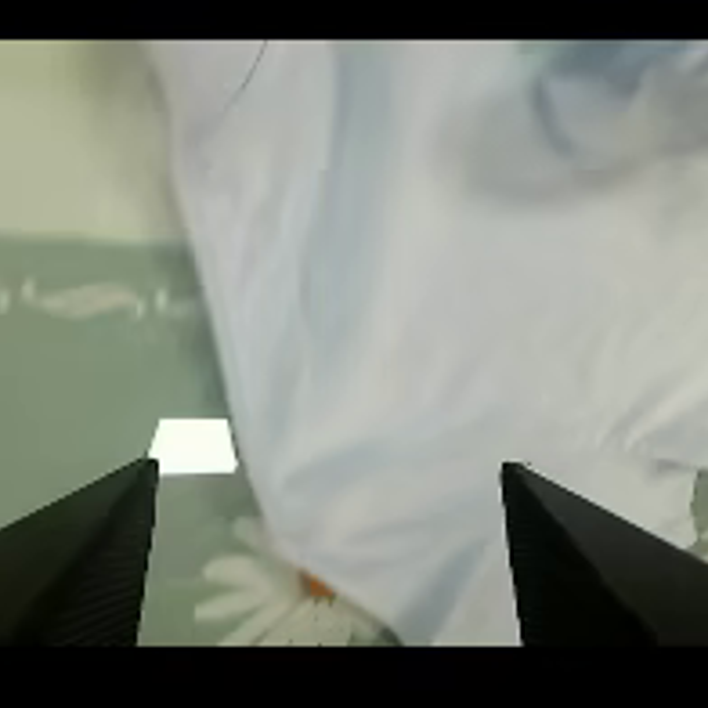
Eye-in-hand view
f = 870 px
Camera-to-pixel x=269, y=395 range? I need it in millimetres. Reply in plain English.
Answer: I'd estimate 281 mm.
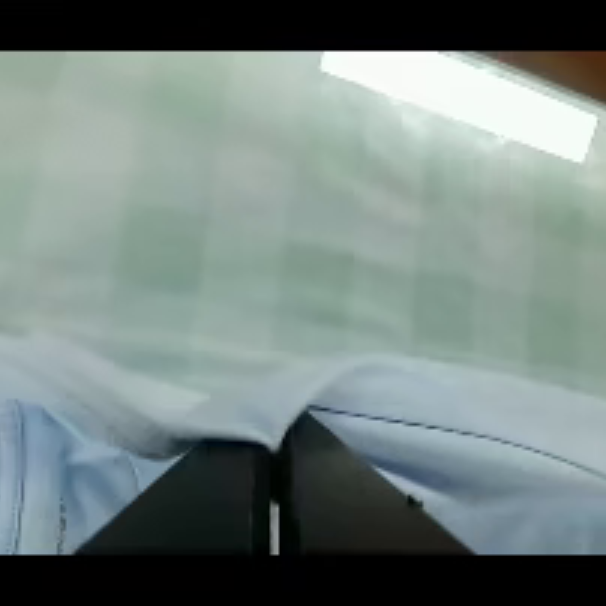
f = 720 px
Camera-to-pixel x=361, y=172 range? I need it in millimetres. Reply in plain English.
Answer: I'd estimate 374 mm.
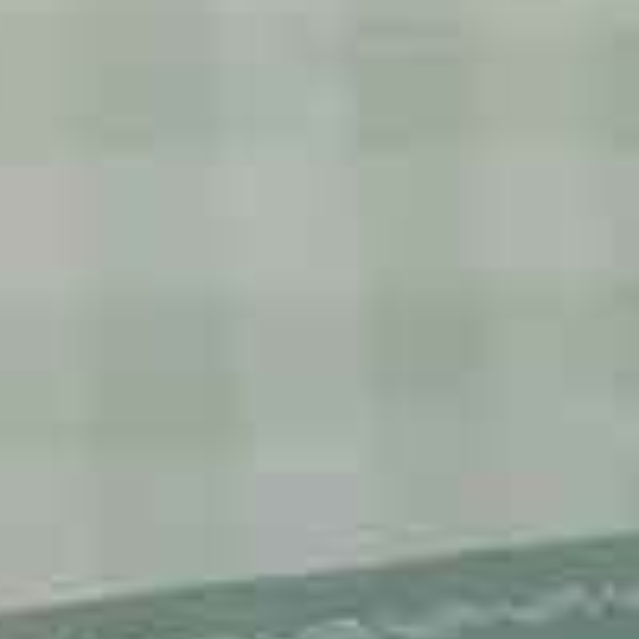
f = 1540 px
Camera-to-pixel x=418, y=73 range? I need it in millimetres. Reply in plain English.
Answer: I'd estimate 435 mm.
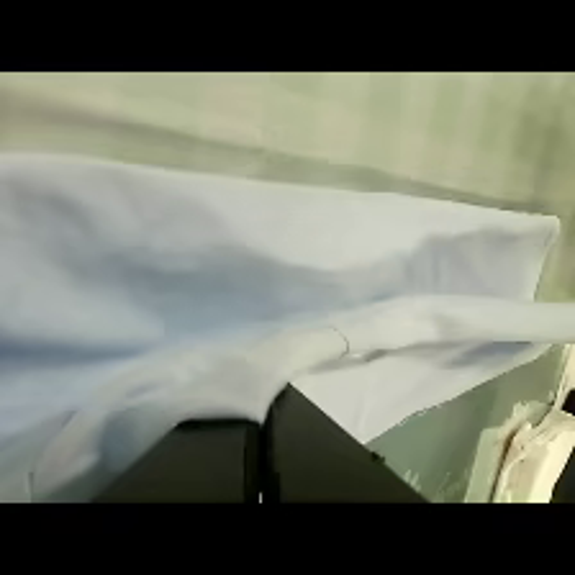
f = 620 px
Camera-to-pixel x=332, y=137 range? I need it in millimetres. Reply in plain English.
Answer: I'd estimate 318 mm.
